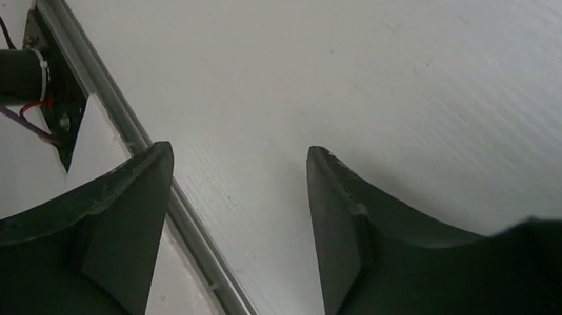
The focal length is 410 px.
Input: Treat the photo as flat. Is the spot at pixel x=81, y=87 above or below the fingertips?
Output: above
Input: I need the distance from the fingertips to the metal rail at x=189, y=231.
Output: roughly 16.9 cm
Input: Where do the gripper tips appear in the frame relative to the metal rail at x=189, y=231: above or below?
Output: above
